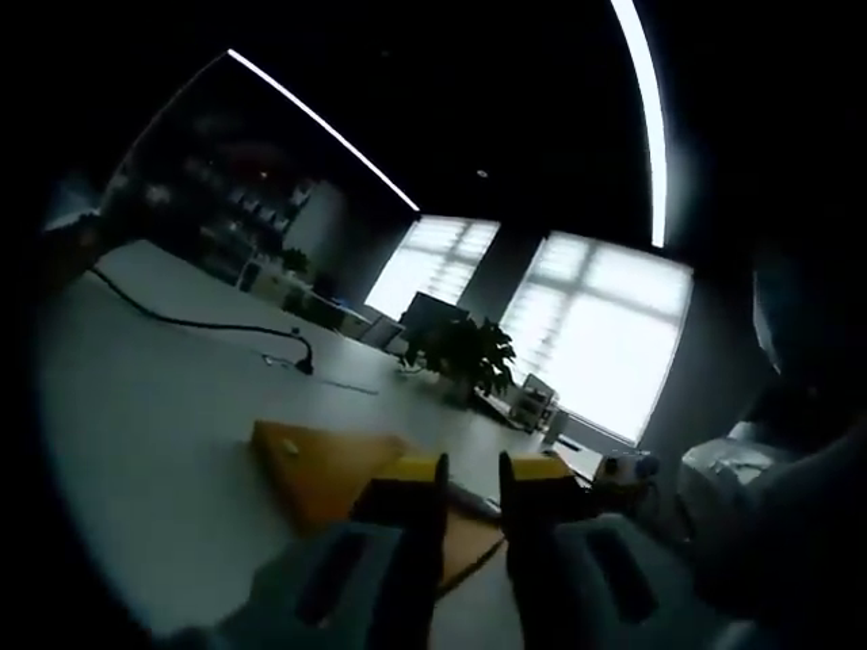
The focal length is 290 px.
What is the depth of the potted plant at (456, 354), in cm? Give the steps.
True size ~ 32.2 cm
Endpoints: (447, 322), (469, 396)
Size in the image = sqrt((469 - 447)**2 + (396 - 322)**2) = 77 px
Depth = focal length * true size / size in the image = 290 * 32.2 / 77 = 121.3 cm
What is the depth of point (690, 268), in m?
2.270
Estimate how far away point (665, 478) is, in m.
1.759
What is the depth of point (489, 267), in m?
3.607
